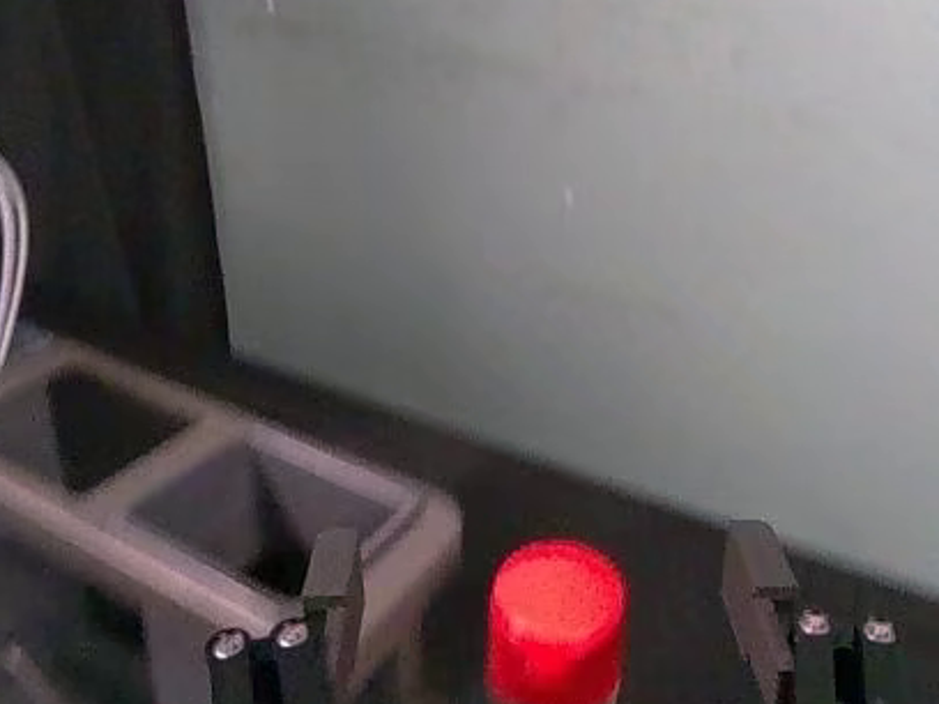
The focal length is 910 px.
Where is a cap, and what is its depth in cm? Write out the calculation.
Position in the image: (553, 629)
Opposite edges: (489, 632), (625, 638)
Size in pixels = √((625 - 489)² + (638 - 632)²) = 136 px
Physical size ≈ 2.8 cm
Distance from the camera = focal length × physical size / size in pixels = 910 × 2.8 / 136 = 18.7 cm
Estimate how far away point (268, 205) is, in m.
0.98
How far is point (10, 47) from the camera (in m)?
0.84
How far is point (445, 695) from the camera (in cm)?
37.5
